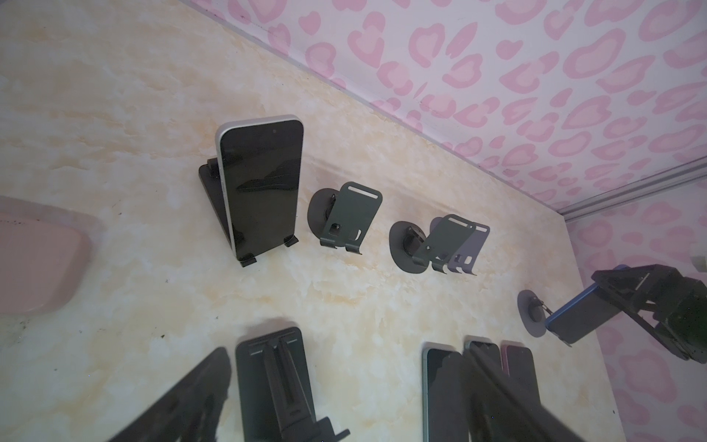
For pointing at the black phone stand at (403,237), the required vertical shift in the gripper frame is down.
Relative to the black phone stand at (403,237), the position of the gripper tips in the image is lower.
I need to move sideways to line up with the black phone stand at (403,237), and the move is 4 in to the right.
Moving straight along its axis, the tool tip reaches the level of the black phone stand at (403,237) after 11 in.
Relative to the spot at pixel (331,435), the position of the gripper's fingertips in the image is higher.
